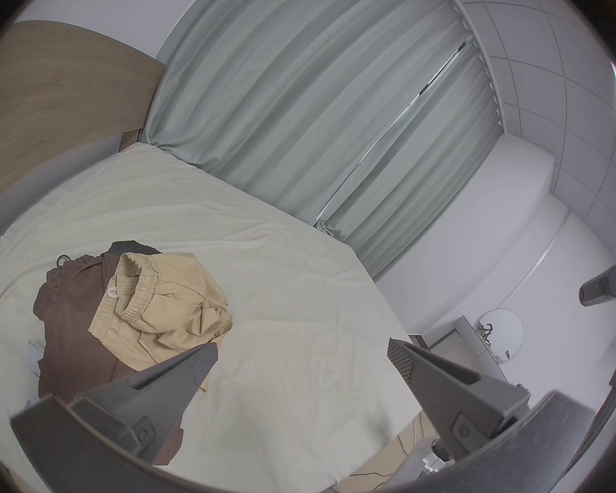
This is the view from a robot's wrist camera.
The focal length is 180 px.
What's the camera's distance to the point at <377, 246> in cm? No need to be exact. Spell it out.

one hundred ninety-eight centimetres

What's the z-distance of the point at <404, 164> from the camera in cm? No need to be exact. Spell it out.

one hundred forty centimetres

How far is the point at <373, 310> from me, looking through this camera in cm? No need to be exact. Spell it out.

one hundred seven centimetres

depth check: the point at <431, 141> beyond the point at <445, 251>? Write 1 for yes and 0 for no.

0

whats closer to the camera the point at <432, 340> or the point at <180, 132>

the point at <180, 132>

